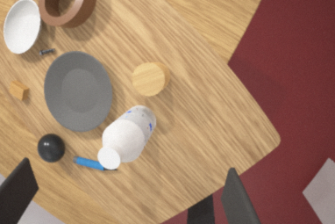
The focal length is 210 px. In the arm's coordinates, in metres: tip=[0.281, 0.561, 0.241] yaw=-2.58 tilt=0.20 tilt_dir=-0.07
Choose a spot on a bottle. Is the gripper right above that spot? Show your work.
Bottle: at (126, 137)
Where the gripper would land: (174, 92)
Offset right in the image ≈ -0.049 m
Offset up in the image ≈ -0.041 m
Image right, in the arm's axes = (cos(yaw), sin(yaw)) = (cos(-2.58), sin(-2.58)) = (-0.846, -0.533)
Image up, in the arm's axes = (-sin(yaw), cos(yaw)) = (0.533, -0.846)
Move = offset right * image right + offset up * image up = -0.049 * (-0.846, -0.533) + (-0.041) * (0.533, -0.846) = (0.020, 0.061) m
Target = tip + move = (0.281, 0.561) + (0.020, 0.061) = (0.301, 0.622) m
Distance to move = sqrt(0.020^2 + 0.061^2) = 0.064 m
Lined up (within 0.02 m)? 0.064 >= 0.02, so no
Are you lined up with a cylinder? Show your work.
Cylinder: at (151, 78)
Where the gripper would land: (174, 92)
Offset right in the image ≈ -0.029 m
Offset up in the image ≈ 0.031 m
Image right, in the arm's axes = (cos(yaw), sin(yaw)) = (cos(-2.58), sin(-2.58)) = (-0.846, -0.533)
Image up, in the arm's axes = (-sin(yaw), cos(yaw)) = (0.533, -0.846)
Move = offset right * image right + offset up * image up = -0.029 * (-0.846, -0.533) + 0.031 * (0.533, -0.846) = (0.041, -0.011) m
Target = tip + move = (0.281, 0.561) + (0.041, -0.011) = (0.322, 0.550) m
Distance to move = sqrt(0.041^2 + (-0.011)^2) = 0.042 m
Lined up (within 0.02 m)? 0.042 >= 0.02, so no
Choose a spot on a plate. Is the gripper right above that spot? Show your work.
Plate: at (78, 91)
Where the gripper would land: (174, 92)
Offset right in the image ≈ -0.195 m
Offset up in the image ≈ -0.005 m
Image right, in the arm's axes = (cos(yaw), sin(yaw)) = (cos(-2.58), sin(-2.58)) = (-0.846, -0.533)
Image up, in the arm's axes = (-sin(yaw), cos(yaw)) = (0.533, -0.846)
Move = offset right * image right + offset up * image up = -0.195 * (-0.846, -0.533) + (-0.005) * (0.533, -0.846) = (0.162, 0.108) m
Target = tip + move = (0.281, 0.561) + (0.162, 0.108) = (0.443, 0.669) m
Distance to move = sqrt(0.162^2 + 0.108^2) = 0.195 m
Lined up (within 0.02 m)? 0.195 >= 0.02, so no
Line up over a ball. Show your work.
Ball: at (51, 147)
Where the gripper would land: (174, 92)
Offset right in the image ≈ -0.244 m
Offset up in the image ≈ -0.115 m
Image right, in the arm's axes = (cos(yaw), sin(yaw)) = (cos(-2.58), sin(-2.58)) = (-0.846, -0.533)
Image up, in the arm's axes = (-sin(yaw), cos(yaw)) = (0.533, -0.846)
Move = offset right * image right + offset up * image up = -0.244 * (-0.846, -0.533) + (-0.115) * (0.533, -0.846) = (0.145, 0.227) m
Target = tip + move = (0.281, 0.561) + (0.145, 0.227) = (0.426, 0.788) m
Distance to move = sqrt(0.145^2 + 0.227^2) = 0.269 m
Already lined up (within 0.02 m)? 0.269 >= 0.02, so no
